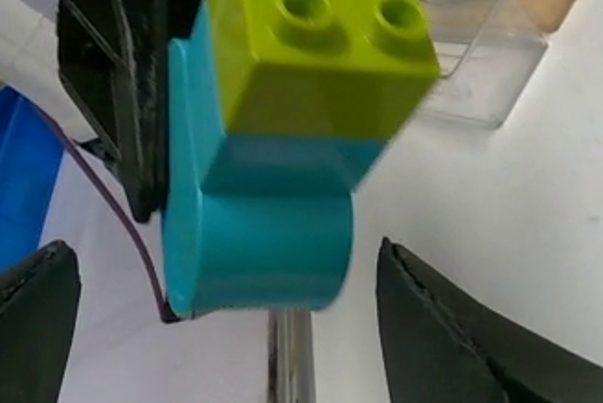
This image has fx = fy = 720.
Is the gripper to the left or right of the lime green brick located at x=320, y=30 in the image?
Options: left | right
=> left
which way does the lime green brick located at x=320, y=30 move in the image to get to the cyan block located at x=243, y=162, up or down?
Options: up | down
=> down
